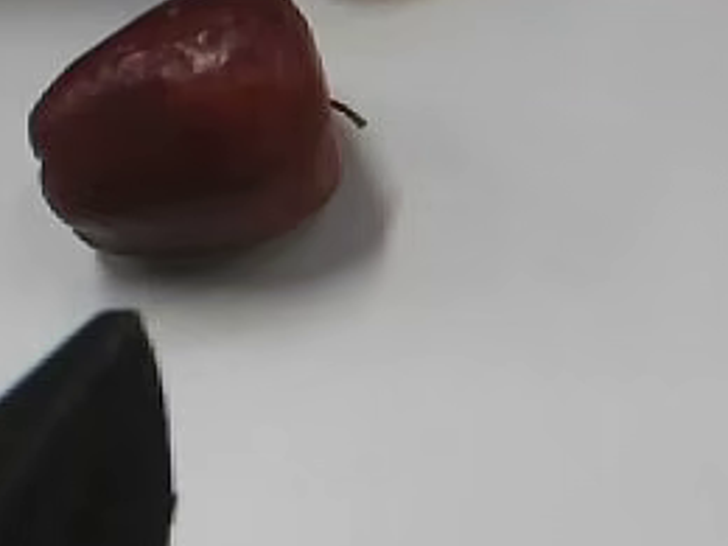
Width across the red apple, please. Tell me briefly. 7.6 cm, roughly.
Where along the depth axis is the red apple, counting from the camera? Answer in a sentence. It's about 34.8 cm away.
